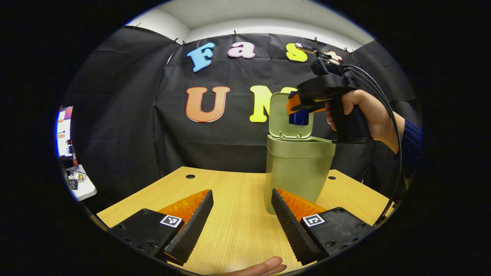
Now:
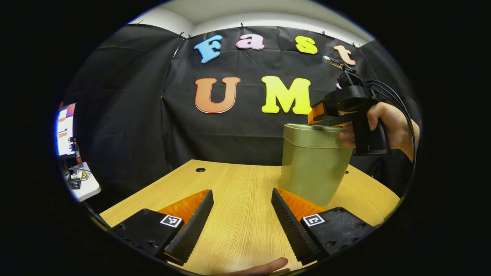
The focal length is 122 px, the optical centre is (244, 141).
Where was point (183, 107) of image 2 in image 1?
[174, 116]
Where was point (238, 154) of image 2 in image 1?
[226, 161]
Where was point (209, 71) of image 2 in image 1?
[200, 80]
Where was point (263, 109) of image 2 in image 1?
[251, 119]
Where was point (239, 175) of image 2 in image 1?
[227, 182]
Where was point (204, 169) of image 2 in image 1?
[194, 176]
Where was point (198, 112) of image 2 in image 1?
[189, 121]
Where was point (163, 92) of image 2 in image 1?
[155, 100]
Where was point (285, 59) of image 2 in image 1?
[274, 67]
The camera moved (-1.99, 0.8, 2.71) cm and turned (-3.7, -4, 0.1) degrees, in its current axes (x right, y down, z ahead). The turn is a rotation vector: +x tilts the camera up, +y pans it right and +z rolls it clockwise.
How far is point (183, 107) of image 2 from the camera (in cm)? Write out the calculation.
Same point in image 1: (174, 116)
Lens distortion: too large to triangulate
Depth: about 69.1 cm
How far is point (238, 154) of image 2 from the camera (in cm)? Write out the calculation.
Same point in image 1: (226, 161)
Lens distortion: small
Without the rotation = (226, 161) rotated by (3.7, 4, -0.1) degrees = (235, 153)
Shift in x = 235 - 238 = -3 px, too small to triangulate
Depth: about 71.8 cm
